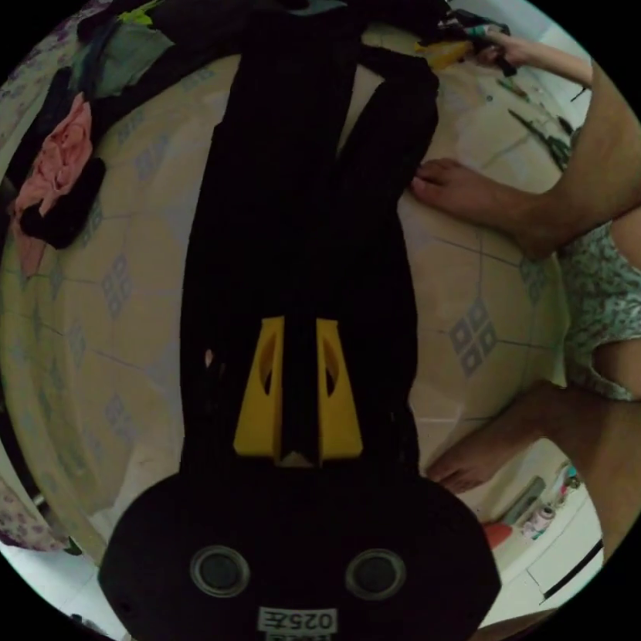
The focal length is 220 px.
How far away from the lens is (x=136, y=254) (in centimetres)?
28.5

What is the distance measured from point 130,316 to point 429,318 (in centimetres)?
48.7

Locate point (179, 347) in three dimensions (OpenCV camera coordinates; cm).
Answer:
(-21.5, 4.2, 28.9)

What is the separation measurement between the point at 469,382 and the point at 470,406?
44 mm

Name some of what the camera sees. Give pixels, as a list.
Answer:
- tiled floor (111, 267)
- black pants (304, 198)

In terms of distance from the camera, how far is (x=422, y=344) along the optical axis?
11.48 inches

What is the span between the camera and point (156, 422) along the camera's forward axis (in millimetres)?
295

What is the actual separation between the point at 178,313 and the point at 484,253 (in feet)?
1.628

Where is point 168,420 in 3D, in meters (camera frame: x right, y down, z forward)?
(-0.258, 0.172, 0.294)

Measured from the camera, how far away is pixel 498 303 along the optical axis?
0.292 m

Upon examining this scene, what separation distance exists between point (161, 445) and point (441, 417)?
494 millimetres

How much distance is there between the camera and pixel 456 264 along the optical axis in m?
0.291

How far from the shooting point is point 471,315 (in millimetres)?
292

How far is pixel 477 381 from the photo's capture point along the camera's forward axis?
29.5cm

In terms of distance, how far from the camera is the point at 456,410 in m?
0.296
